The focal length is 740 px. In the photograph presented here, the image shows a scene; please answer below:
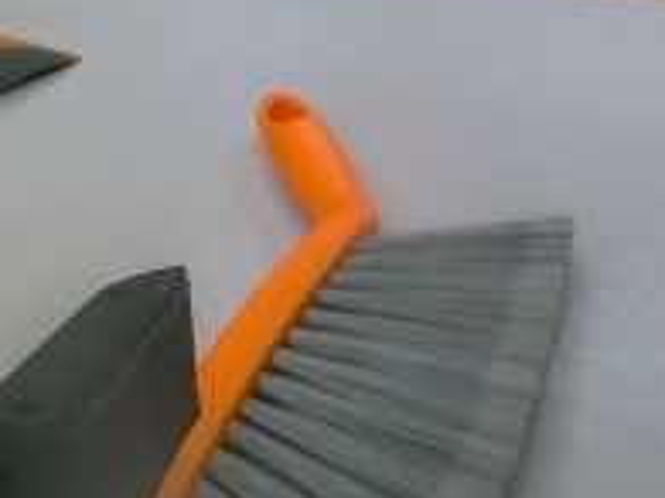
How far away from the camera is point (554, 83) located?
31.7 cm

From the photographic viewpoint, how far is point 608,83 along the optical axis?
0.310 meters

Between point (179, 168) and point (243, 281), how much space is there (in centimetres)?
8.2

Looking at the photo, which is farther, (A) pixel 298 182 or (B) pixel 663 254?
(A) pixel 298 182

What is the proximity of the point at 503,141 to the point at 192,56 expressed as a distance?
18.6 centimetres

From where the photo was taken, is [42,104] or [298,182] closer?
[298,182]

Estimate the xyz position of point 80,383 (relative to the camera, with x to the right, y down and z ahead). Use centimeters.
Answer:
(-2.3, 1.3, 7.1)

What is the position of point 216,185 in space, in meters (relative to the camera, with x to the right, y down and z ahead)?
(-0.043, -0.023, 0.282)

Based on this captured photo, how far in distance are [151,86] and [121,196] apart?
0.102 m

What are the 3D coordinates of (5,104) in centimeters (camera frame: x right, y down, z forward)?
(-15.8, -7.0, 37.4)

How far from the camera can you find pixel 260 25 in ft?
1.369

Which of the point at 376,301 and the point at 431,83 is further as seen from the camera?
the point at 431,83

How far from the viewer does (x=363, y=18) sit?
0.407 m

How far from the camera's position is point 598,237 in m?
0.228

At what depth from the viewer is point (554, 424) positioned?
0.173 m

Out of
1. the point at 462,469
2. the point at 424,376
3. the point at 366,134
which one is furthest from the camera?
the point at 366,134

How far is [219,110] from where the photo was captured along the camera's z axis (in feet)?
1.099

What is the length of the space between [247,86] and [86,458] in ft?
0.993

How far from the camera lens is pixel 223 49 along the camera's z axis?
39.6 centimetres

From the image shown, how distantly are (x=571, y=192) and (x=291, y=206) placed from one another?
97 millimetres

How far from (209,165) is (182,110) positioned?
0.056m

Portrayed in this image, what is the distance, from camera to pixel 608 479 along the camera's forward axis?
15.8 cm

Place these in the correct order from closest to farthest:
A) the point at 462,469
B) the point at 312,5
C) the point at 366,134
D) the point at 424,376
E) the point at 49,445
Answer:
the point at 49,445 → the point at 462,469 → the point at 424,376 → the point at 366,134 → the point at 312,5
